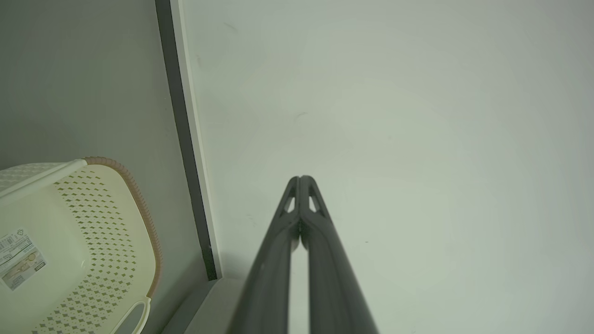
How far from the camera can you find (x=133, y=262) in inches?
17.53

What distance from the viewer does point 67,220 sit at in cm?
41.0

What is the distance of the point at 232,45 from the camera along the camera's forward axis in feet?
1.792

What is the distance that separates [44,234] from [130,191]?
17.7 cm

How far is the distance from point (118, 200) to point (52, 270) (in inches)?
7.36

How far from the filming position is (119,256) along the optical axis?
1.464 feet

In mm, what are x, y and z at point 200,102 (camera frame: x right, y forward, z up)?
(-262, 626, 161)

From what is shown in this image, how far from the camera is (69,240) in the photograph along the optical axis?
418mm

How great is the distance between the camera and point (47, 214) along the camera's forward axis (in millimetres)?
377

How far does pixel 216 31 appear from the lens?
0.538m

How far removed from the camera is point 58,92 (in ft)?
1.243

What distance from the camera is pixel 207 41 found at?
552 mm

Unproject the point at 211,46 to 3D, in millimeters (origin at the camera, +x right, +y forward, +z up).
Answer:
(-207, 556, 282)

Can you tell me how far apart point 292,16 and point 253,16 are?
0.092 meters

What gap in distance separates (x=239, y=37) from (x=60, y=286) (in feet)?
2.057

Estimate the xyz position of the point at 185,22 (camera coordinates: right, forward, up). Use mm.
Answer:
(-263, 535, 333)

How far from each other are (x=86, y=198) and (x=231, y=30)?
0.457 m

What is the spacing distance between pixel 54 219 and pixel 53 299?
146 millimetres
